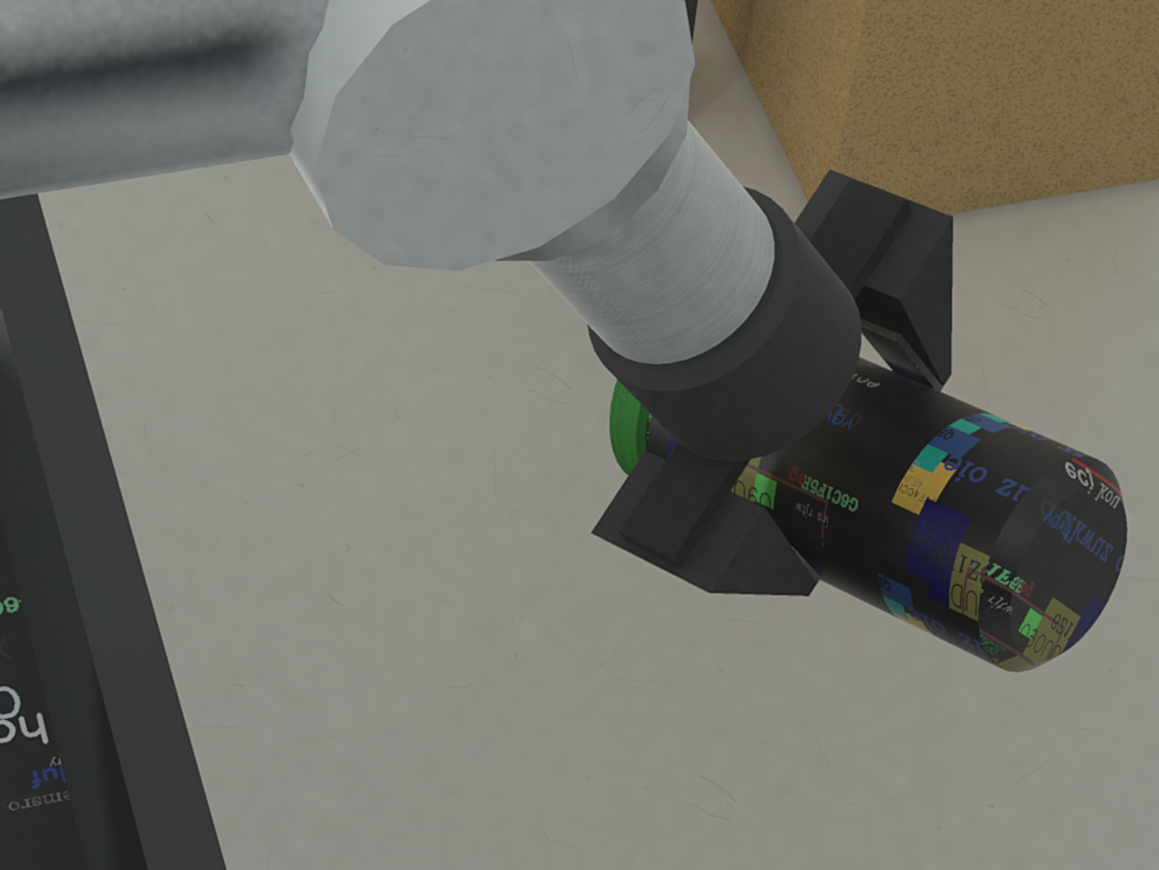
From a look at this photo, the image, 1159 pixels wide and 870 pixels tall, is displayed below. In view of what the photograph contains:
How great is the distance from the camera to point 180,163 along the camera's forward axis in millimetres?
731

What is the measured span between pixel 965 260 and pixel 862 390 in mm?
1483

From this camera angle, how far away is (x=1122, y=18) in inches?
91.86

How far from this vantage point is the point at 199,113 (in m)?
0.713

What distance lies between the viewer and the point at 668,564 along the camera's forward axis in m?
0.902

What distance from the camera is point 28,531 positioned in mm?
1060

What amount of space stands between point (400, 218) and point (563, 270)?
8.6 centimetres

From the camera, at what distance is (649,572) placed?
2195 mm

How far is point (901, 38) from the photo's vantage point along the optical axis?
2.282m

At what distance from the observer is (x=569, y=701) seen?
212.1 cm

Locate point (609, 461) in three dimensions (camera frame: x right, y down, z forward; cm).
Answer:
(2.0, 1.8, 225.6)

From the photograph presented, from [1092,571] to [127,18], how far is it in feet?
1.145

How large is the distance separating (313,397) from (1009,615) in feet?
4.615

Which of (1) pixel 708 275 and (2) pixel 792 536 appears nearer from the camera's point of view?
(1) pixel 708 275

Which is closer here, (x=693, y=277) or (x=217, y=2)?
(x=217, y=2)

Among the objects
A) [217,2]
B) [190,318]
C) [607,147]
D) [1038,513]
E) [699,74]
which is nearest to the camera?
[217,2]

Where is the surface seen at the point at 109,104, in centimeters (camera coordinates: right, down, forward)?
(-9.7, -6.8, 70.0)
